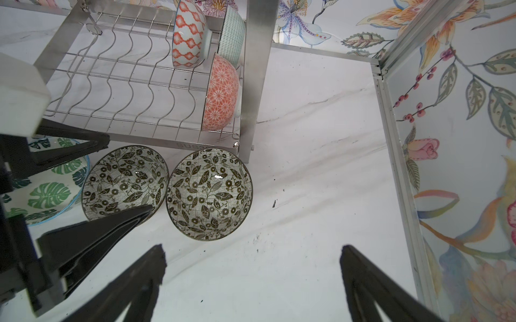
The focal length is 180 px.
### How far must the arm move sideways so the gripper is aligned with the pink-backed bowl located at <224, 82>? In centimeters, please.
That's 3.3 cm to the left.

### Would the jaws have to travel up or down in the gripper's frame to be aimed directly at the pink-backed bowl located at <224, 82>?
It's up in the gripper's frame.

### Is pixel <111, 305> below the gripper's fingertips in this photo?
Yes.

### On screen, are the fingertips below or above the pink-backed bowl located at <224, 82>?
In the 2D image, the fingertips are below the pink-backed bowl located at <224, 82>.

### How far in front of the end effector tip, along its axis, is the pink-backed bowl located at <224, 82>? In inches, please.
About 8.0 in along the axis.

